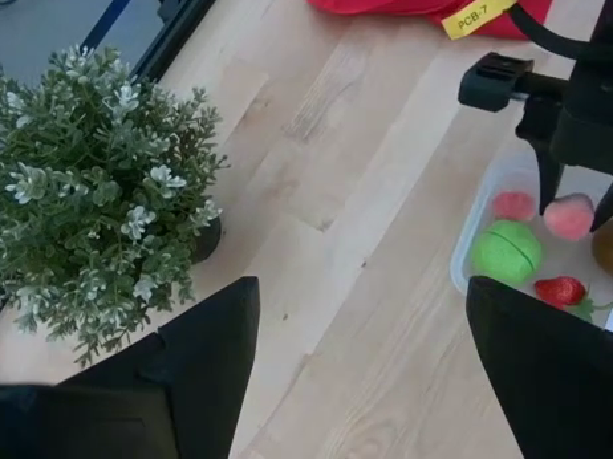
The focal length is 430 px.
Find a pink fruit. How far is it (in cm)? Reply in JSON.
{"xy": [569, 216], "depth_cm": 30.2}
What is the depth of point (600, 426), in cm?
6.2
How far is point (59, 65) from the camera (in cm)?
25.1
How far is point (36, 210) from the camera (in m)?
0.23
